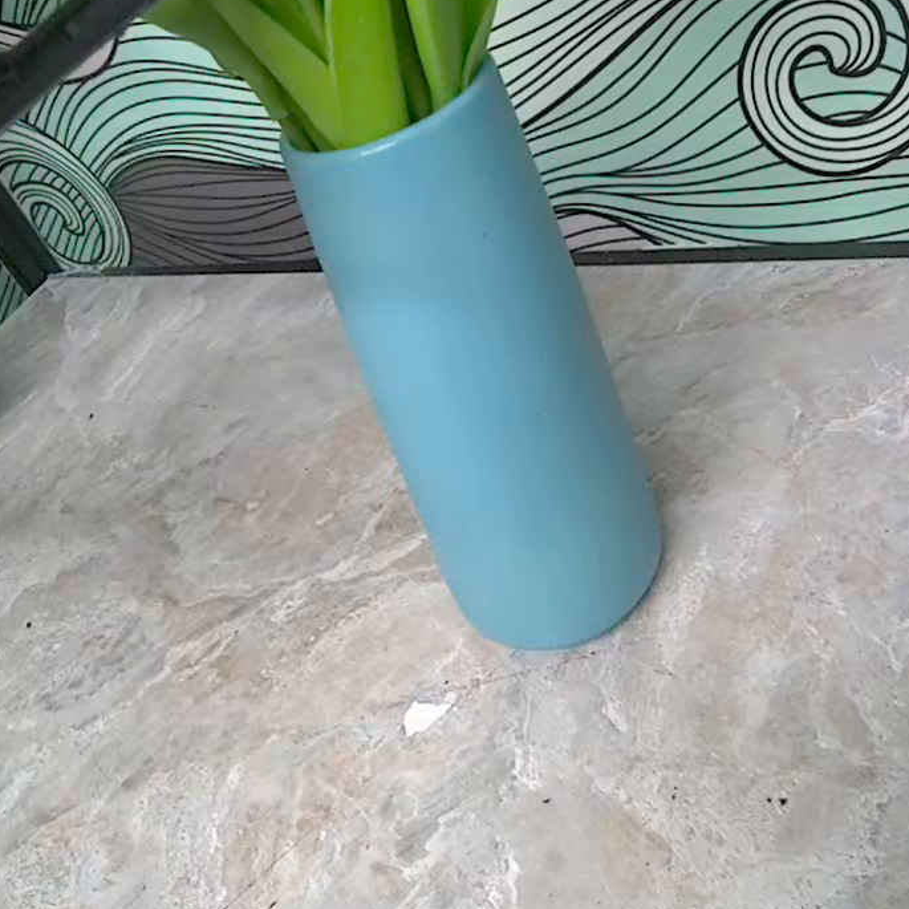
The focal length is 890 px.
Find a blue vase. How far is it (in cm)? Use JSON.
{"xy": [429, 215], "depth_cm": 26.5}
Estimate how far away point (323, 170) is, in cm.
26.3
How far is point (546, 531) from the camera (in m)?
0.341
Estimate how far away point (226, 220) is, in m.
0.741
